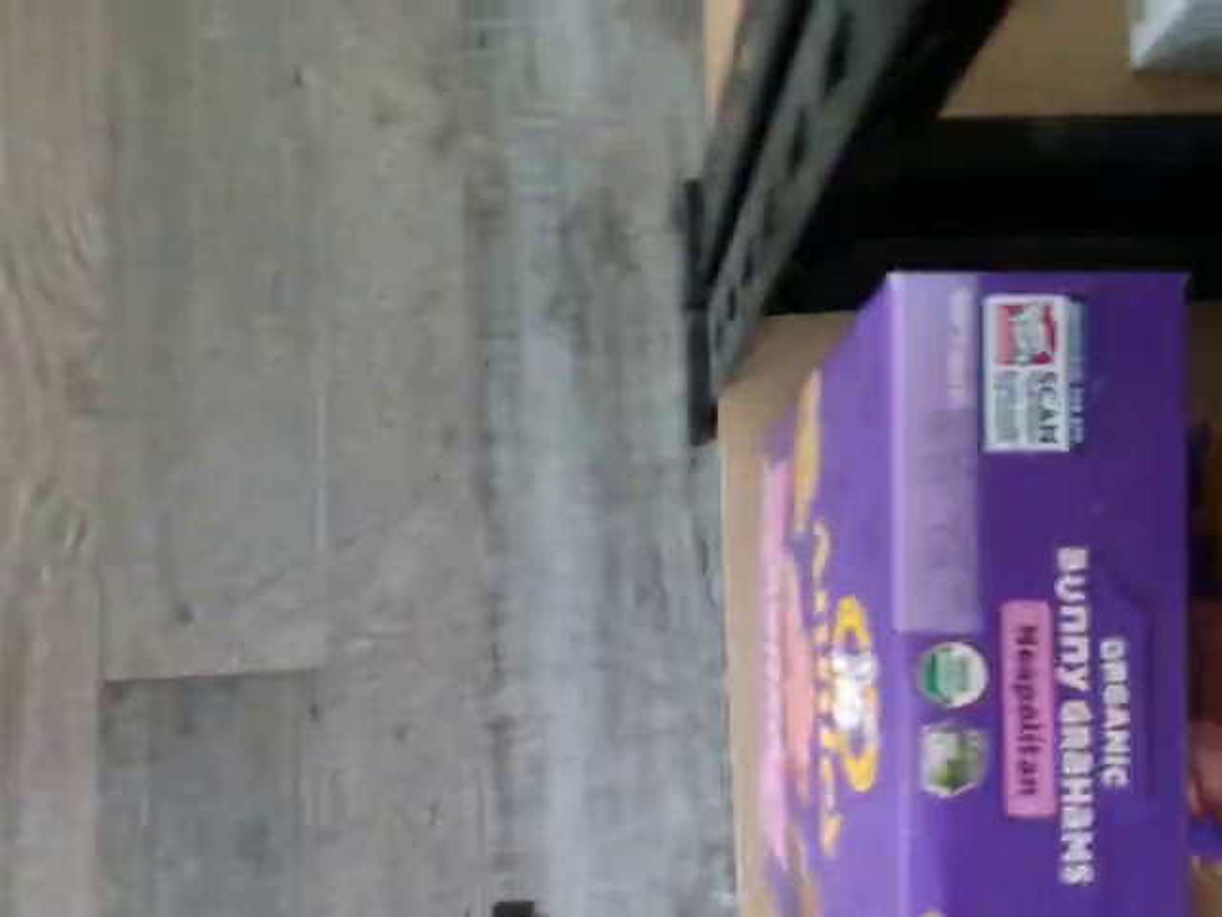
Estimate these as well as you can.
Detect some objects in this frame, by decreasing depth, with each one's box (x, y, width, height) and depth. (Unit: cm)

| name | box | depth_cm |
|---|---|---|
| black metal shelving unit | [684, 0, 538, 441] | 19.7 |
| purple bunny grahams box | [758, 273, 432, 644] | 17.9 |

